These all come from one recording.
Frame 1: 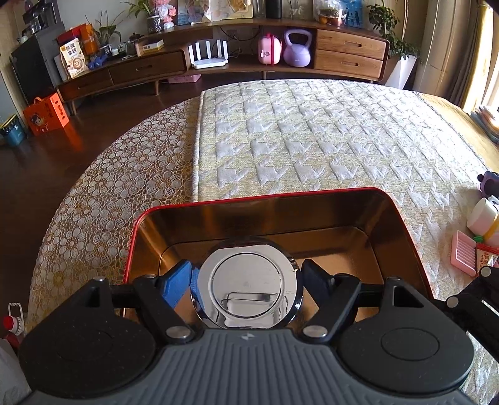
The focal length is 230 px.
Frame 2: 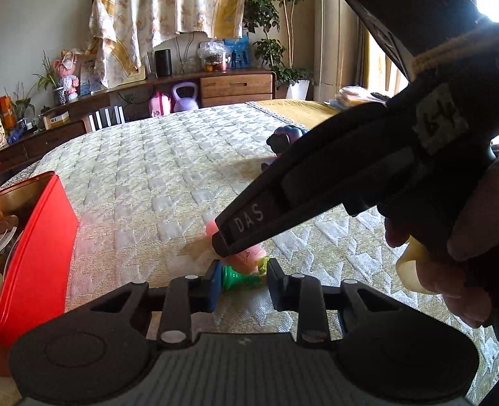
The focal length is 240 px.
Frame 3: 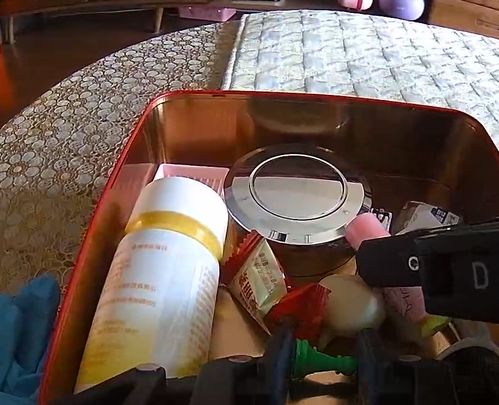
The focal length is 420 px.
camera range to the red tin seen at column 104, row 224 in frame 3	160mm.
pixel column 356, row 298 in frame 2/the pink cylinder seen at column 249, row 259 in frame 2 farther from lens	The pink cylinder seen at column 249, row 259 in frame 2.
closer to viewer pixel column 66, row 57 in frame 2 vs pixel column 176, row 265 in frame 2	Pixel column 176, row 265 in frame 2.
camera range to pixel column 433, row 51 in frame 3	433mm.
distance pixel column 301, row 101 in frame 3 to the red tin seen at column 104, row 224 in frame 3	121mm.
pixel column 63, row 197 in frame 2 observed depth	183mm.
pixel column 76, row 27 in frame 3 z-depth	1797mm.
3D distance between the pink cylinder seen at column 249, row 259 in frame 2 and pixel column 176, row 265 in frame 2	57mm.
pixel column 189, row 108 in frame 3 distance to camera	224mm.
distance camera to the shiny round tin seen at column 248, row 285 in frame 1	142mm.
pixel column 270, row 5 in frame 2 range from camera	1254mm.
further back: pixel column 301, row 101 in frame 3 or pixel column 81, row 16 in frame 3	Pixel column 81, row 16 in frame 3.
